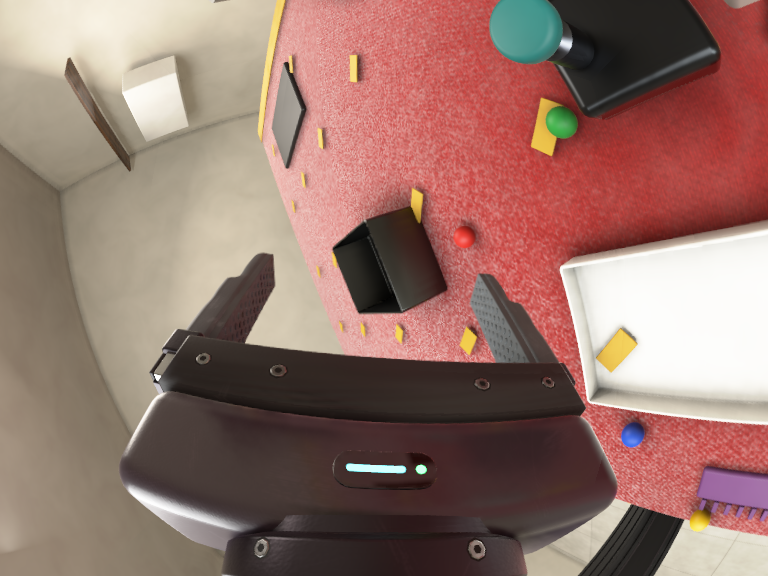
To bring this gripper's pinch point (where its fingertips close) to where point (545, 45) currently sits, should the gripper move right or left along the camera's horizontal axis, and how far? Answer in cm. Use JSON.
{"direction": "right", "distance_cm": 7.0}

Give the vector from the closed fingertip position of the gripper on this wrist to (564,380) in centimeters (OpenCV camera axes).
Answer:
(5.6, 3.1, -8.9)

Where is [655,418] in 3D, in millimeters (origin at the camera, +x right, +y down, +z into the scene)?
(254, 122, 188)

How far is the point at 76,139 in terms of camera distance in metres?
1.208

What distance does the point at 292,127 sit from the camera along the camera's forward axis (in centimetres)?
68.4

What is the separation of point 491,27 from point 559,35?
0.033 m

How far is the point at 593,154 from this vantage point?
17.9cm

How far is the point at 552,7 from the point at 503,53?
0.110 feet

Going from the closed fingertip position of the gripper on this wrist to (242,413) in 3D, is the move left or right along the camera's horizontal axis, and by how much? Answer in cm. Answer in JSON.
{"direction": "left", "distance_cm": 2.5}

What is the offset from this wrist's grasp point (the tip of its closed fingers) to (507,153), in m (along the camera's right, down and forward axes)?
(0.120, -0.120, 0.087)

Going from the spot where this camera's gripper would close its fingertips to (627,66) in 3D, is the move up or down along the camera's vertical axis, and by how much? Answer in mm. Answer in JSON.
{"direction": "up", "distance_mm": 108}

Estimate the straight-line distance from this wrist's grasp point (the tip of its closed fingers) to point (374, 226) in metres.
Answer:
0.231

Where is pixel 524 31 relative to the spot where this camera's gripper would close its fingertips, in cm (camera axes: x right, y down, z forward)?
(6.3, -10.3, -7.7)

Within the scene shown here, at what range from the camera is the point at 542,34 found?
8.1cm

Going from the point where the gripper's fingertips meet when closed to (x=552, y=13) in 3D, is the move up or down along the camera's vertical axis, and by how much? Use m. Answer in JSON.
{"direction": "up", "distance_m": 0.104}

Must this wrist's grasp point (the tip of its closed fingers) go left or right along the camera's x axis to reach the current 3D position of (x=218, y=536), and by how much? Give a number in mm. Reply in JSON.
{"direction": "left", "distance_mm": 30}

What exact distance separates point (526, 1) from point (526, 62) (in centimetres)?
2.9

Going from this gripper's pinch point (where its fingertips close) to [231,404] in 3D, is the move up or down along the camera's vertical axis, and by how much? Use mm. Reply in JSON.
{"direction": "down", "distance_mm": 31}

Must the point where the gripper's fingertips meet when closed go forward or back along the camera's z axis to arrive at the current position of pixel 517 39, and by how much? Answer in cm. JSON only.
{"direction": "back", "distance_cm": 7.2}

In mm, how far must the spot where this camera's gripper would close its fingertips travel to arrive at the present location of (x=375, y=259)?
411
